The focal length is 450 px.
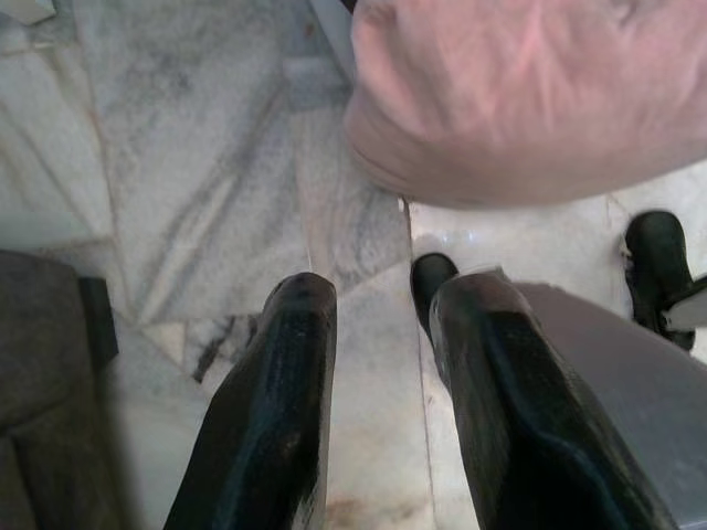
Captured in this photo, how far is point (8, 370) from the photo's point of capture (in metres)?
0.464

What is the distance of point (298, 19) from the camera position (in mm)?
596

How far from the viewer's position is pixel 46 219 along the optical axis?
0.663m

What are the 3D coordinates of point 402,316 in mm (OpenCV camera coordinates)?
(64, 73, 618)

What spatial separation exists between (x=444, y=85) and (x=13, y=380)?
0.516 m

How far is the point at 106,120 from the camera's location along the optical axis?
63.7cm

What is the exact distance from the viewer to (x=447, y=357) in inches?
3.60

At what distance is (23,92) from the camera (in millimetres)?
648

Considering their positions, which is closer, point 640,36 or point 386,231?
point 640,36

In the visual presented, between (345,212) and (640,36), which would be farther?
(345,212)

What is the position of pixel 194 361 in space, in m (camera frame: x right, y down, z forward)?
(-0.239, 0.145, 0.660)

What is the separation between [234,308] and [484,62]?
0.490m

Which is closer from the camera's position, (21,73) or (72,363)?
(72,363)

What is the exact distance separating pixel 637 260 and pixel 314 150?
1.480 feet

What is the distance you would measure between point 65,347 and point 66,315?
0.129ft

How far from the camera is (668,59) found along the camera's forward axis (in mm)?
264

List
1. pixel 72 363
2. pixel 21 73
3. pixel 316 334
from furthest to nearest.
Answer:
pixel 21 73
pixel 72 363
pixel 316 334

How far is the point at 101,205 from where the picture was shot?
0.651 metres

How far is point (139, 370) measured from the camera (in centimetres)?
67.1

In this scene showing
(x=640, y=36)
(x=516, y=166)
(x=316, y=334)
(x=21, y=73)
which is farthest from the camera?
(x=21, y=73)

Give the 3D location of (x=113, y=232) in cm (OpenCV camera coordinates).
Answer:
(-35.6, -4.6, 65.2)

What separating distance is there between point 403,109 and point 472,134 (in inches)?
1.92

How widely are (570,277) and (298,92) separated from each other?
0.443m
